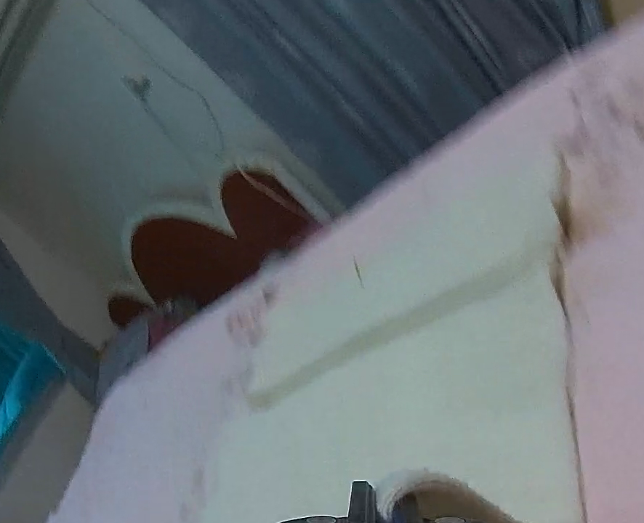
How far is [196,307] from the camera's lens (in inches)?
96.20

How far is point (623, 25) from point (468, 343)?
1575mm

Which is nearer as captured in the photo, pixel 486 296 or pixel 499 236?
pixel 486 296

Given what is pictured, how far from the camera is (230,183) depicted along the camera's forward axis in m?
2.156

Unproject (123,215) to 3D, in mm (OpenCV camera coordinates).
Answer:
(-937, -244, 2445)

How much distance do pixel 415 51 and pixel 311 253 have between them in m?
1.090

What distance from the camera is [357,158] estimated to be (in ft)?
6.316

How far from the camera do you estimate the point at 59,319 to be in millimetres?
2563

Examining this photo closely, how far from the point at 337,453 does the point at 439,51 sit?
154.8 cm

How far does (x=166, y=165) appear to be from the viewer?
2.239 meters

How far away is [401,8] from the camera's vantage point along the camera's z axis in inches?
62.82

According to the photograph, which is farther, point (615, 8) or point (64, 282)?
point (64, 282)

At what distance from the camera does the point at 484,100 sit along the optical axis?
1680 millimetres

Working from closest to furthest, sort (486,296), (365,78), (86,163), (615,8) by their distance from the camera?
1. (486,296)
2. (615,8)
3. (365,78)
4. (86,163)

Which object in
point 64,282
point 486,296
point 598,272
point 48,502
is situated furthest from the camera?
point 64,282

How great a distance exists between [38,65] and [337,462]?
2425 mm

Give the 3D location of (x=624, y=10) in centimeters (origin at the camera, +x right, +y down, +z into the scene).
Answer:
(90.6, -84.8, 139.3)

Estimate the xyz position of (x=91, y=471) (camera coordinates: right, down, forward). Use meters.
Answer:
(-0.467, 0.389, 0.942)

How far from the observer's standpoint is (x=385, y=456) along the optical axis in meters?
0.343

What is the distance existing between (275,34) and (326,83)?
25.3 centimetres

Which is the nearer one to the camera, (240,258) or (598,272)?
(598,272)

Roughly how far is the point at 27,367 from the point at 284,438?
2.665m

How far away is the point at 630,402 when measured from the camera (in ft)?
0.723
